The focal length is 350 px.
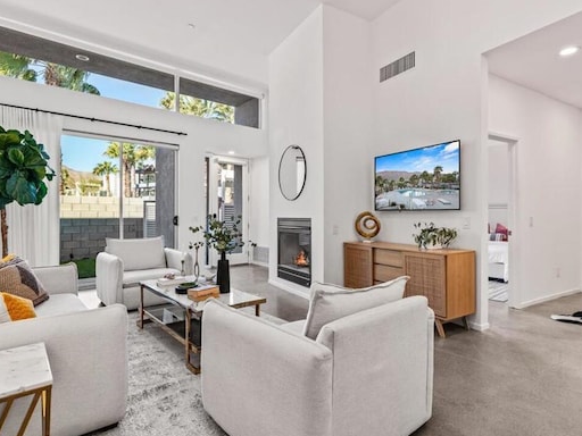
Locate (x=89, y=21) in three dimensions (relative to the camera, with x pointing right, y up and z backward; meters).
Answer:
(-2.75, 2.70, -4.84)

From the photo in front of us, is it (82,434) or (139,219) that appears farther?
(139,219)

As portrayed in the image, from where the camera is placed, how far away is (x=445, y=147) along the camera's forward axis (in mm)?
3602

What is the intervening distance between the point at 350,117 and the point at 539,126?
8.18 ft

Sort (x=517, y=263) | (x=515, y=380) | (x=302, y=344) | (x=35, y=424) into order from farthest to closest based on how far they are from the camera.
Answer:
(x=517, y=263), (x=515, y=380), (x=35, y=424), (x=302, y=344)

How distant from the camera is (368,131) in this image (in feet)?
15.5

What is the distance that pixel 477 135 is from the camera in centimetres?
336

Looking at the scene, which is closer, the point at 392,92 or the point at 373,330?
the point at 373,330

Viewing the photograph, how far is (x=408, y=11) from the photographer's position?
4.16 meters

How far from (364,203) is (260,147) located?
9.87 feet

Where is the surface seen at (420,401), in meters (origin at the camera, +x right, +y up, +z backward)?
(0.67, -0.95, -1.77)

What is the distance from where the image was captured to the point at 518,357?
2727 millimetres

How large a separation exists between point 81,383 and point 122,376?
19cm

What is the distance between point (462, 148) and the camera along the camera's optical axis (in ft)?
11.5

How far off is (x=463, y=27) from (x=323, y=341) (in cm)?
369

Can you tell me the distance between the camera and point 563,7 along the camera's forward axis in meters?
2.73

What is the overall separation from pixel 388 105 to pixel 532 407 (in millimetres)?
3586

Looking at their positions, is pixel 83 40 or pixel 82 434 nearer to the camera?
pixel 82 434

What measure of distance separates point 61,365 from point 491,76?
4720mm

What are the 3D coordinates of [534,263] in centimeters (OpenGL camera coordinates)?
(314, -59, -432)

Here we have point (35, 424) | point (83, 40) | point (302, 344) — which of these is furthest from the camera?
point (83, 40)

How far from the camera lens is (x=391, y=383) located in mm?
1582

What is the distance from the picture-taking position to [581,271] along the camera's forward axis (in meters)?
4.93
